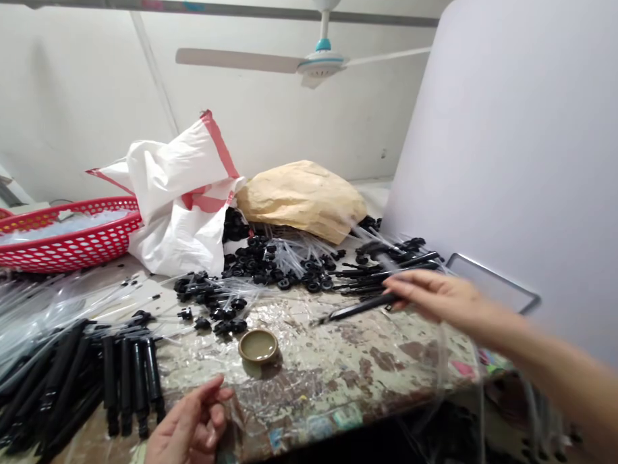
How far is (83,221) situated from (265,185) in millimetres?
610

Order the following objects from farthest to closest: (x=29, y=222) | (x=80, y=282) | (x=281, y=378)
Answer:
(x=29, y=222)
(x=80, y=282)
(x=281, y=378)

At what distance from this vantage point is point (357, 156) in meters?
1.45

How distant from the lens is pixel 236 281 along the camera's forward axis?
437 mm

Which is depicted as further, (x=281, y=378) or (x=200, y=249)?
(x=200, y=249)

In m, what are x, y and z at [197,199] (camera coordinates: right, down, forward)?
(-0.315, -0.122, 0.567)

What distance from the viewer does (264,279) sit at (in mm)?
457

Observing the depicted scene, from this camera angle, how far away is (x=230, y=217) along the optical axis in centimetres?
61.2

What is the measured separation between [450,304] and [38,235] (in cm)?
86.1

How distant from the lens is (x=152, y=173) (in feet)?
1.54

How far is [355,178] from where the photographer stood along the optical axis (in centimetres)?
155.1

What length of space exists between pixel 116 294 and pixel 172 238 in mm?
210

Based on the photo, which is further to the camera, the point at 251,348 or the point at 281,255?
the point at 281,255

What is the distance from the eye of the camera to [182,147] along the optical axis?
1.537 ft

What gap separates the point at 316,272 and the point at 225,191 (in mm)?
391

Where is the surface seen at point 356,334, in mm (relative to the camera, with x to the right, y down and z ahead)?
(77, 228, 374)

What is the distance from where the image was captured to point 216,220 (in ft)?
1.58

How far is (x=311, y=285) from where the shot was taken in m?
0.46

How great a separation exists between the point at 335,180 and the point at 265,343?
691 millimetres

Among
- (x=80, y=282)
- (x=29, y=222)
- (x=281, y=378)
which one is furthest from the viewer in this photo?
(x=29, y=222)

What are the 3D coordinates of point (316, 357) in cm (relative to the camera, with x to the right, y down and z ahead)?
(0.9, 25.2, 32.7)

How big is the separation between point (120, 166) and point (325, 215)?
21.96 inches

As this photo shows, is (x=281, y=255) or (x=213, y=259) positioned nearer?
(x=213, y=259)
